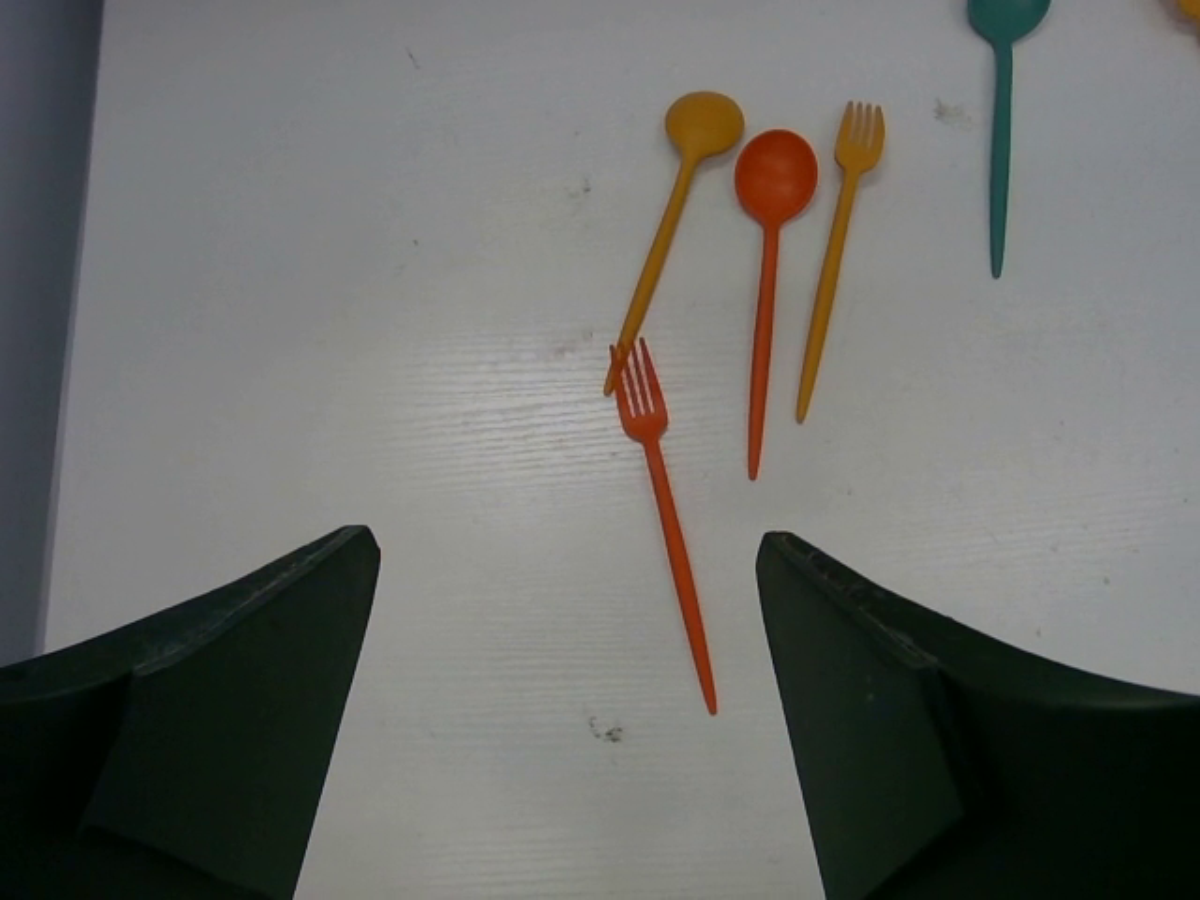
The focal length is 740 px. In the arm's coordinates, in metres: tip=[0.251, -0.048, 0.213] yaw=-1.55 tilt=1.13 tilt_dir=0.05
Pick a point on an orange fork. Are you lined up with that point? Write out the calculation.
Orange fork: pixel (640, 394)
Going straight down, the gripper lands at: (609, 601)
Error right in the picture ≈ 0.015 m
Error up in the picture ≈ 0.099 m
Picture right, in the arm's axes = (cos(yaw), sin(yaw)) = (cos(-1.55), sin(-1.55)) = (0.021, -1.000)
Picture up, in the arm's axes = (-sin(yaw), cos(yaw)) = (1.000, 0.021)
Move = error right * picture right + error up * picture up = 0.015 * (0.021, -1.000) + 0.099 * (1.000, 0.021) = (0.099, -0.013) m
New position = tip + move = (0.251, -0.048) + (0.099, -0.013) = (0.350, -0.061) m
Distance to move = sqrt(0.099^2 + (-0.013)^2) = 0.100 m
Lined up (within 0.02 m)? 0.100 >= 0.02, so no
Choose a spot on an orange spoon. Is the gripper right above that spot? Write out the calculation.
Orange spoon: pixel (777, 164)
Going straight down, the gripper lands at: (609, 601)
Error right in the picture ≈ 0.084 m
Error up in the picture ≈ 0.213 m
Picture right, in the arm's axes = (cos(yaw), sin(yaw)) = (cos(-1.55), sin(-1.55)) = (0.021, -1.000)
Picture up, in the arm's axes = (-sin(yaw), cos(yaw)) = (1.000, 0.021)
Move = error right * picture right + error up * picture up = 0.084 * (0.021, -1.000) + 0.213 * (1.000, 0.021) = (0.215, -0.080) m
New position = tip + move = (0.251, -0.048) + (0.215, -0.080) = (0.466, -0.128) m
Distance to move = sqrt(0.215^2 + (-0.080)^2) = 0.229 m
Lined up (within 0.02 m)? 0.229 >= 0.02, so no
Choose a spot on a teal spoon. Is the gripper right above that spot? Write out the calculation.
Teal spoon: pixel (994, 27)
Going straight down, the gripper lands at: (609, 601)
Error right in the picture ≈ 0.201 m
Error up in the picture ≈ 0.292 m
Picture right, in the arm's axes = (cos(yaw), sin(yaw)) = (cos(-1.55), sin(-1.55)) = (0.021, -1.000)
Picture up, in the arm's axes = (-sin(yaw), cos(yaw)) = (1.000, 0.021)
Move = error right * picture right + error up * picture up = 0.201 * (0.021, -1.000) + 0.292 * (1.000, 0.021) = (0.296, -0.195) m
New position = tip + move = (0.251, -0.048) + (0.296, -0.195) = (0.547, -0.243) m
Distance to move = sqrt(0.296^2 + (-0.195)^2) = 0.354 m
Lined up (within 0.02 m)? 0.354 >= 0.02, so no
